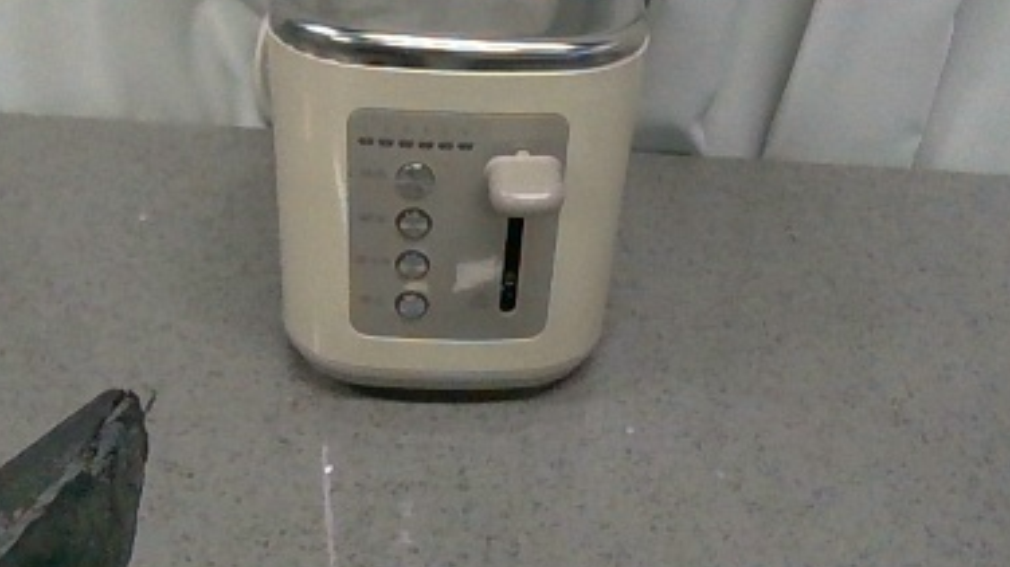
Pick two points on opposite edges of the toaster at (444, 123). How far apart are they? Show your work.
Actual size ≈ 14.0 cm
Edge pixels: (275, 123), (632, 123)
Size in pixels = 632 - 275 = 357 px
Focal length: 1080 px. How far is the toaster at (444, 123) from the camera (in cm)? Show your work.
Distance = focal length * actual size / size in pixels = 1080 * 14.0 / 357 = 42.4 cm
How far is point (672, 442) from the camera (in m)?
0.481
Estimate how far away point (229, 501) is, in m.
0.438
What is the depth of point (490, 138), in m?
0.405
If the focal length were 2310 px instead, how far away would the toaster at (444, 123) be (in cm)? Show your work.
Distance = focal length * actual size / size in pixels = 2310 * 14.0 / 357 = 90.6 cm
